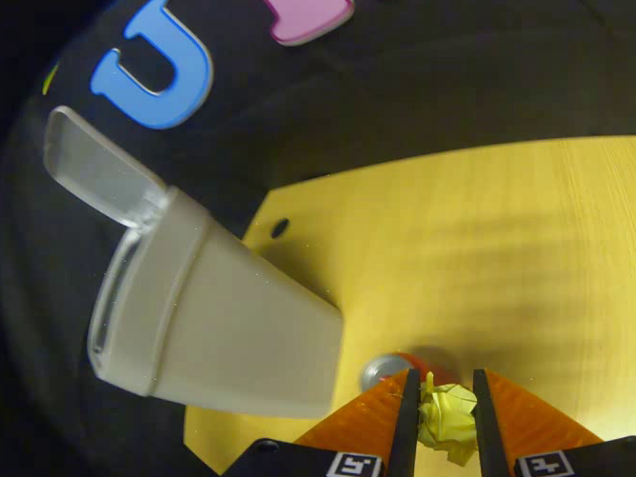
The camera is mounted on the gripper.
How far away does point (237, 435) sit from the point where this was shot?
The camera is 0.453 meters from point (237, 435).

Under 0.2 meters from the camera, point (453, 70)?
No.

How far is point (369, 307) from me, looking through this camera?
Point (369, 307) sits about 0.394 meters away.

